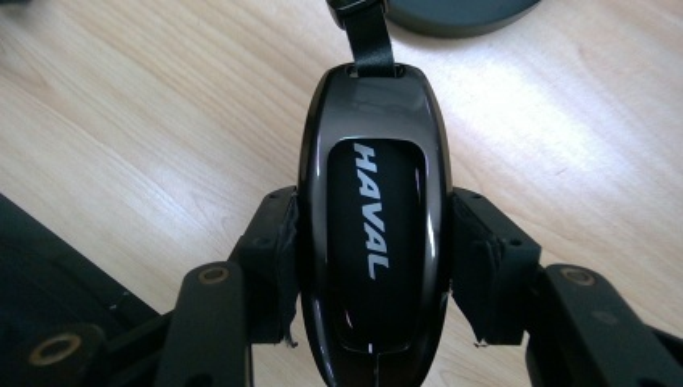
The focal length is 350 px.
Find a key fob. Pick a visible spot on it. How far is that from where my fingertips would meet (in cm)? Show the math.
Where the fingertips would meet: at (368, 213), depth ≈ 11.2 cm
Key fob: at (376, 165), depth ≈ 8.8 cm
Ahead = object depth - fingertip depth = 8.8 - 11.2 = -2.4 cm
Right of the fingertips ≈ 0.0 cm
Down from the fingertips ≈ -1.4 cm
Straight-line distance = sqrt(ahead^2 + right^2 + down^2) = sqrt((-2.4)^2 + 0.0^2 + (-1.4)^2) = 2.8 cm
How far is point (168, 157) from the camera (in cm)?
26.2
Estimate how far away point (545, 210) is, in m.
0.23
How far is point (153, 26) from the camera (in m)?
0.25
